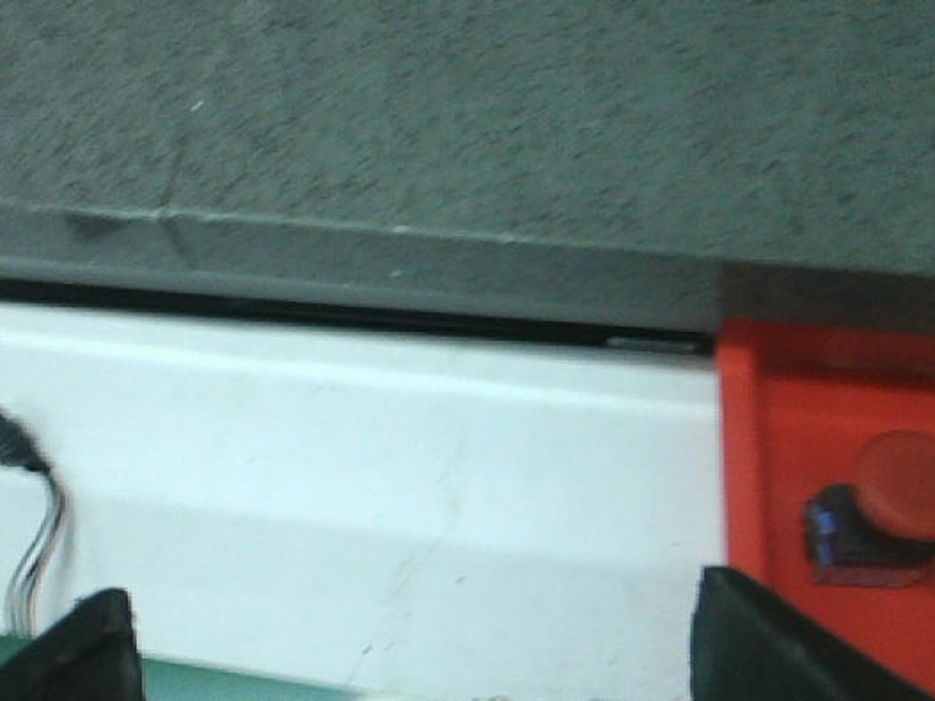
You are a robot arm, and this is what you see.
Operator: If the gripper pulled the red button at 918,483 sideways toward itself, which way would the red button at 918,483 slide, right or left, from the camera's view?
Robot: left
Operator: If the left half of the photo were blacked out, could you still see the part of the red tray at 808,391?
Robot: yes
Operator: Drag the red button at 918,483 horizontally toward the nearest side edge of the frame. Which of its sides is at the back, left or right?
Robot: left
